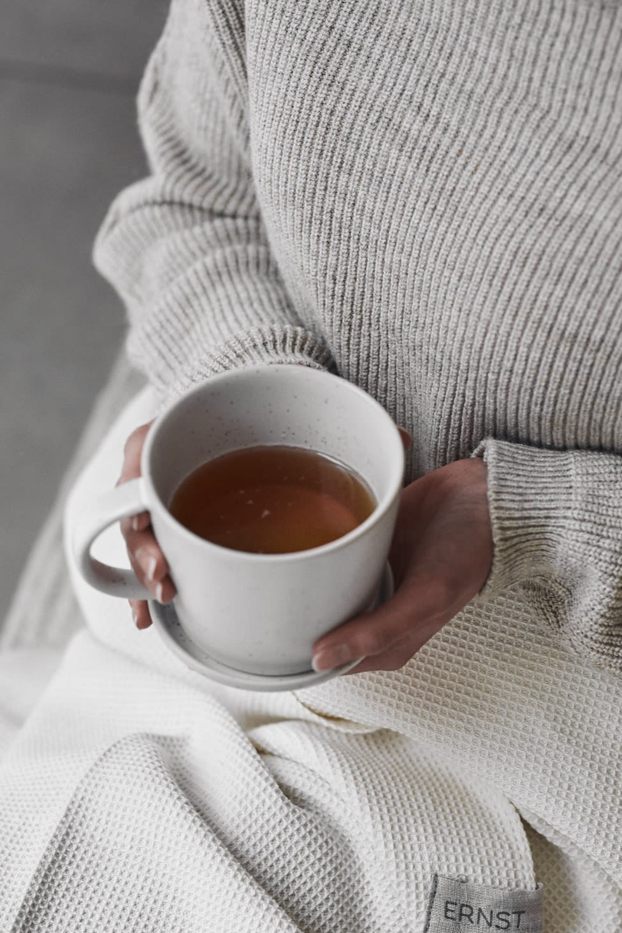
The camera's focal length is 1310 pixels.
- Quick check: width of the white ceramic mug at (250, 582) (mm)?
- Approximately 94 mm.
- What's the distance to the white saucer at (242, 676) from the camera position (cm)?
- Somewhere near 48.7 cm.
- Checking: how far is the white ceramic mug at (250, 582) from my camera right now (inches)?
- About 17.2 in.
